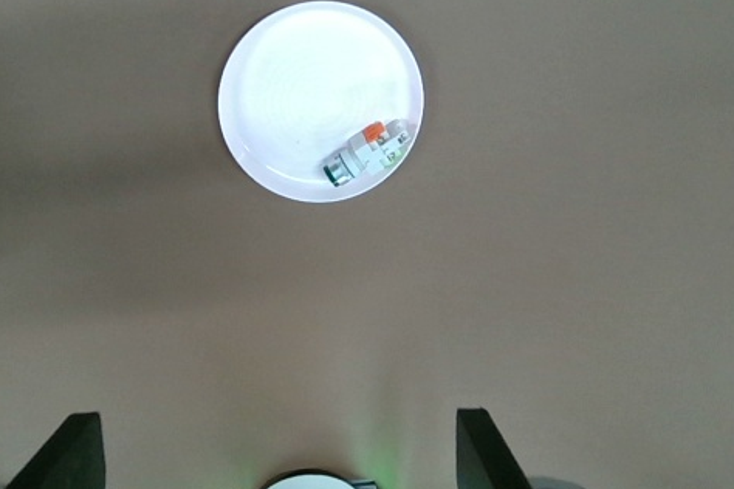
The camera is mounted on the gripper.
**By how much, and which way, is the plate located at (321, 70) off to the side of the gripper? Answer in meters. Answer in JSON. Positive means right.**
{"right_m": 0.016}

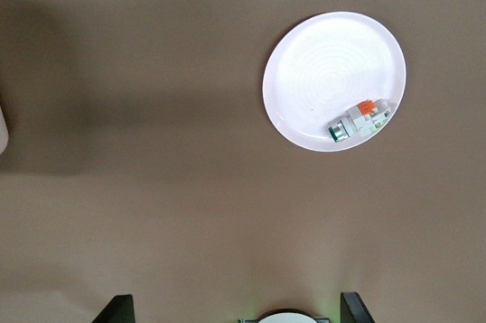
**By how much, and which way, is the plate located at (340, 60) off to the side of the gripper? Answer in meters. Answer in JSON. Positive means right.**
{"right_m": 0.116}

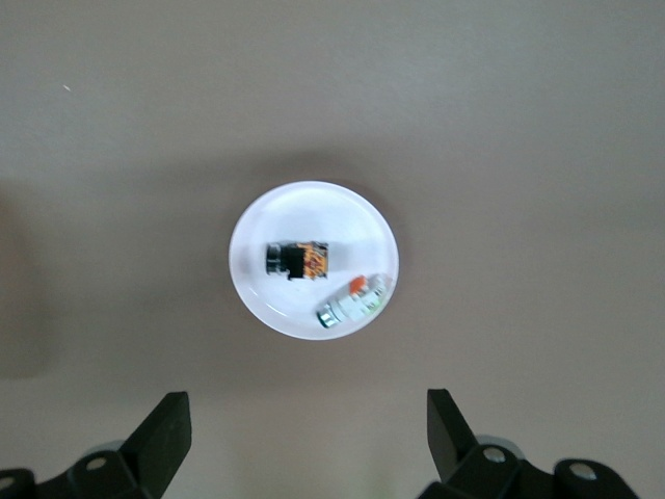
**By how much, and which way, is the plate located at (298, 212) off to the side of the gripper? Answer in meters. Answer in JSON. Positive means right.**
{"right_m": -0.026}

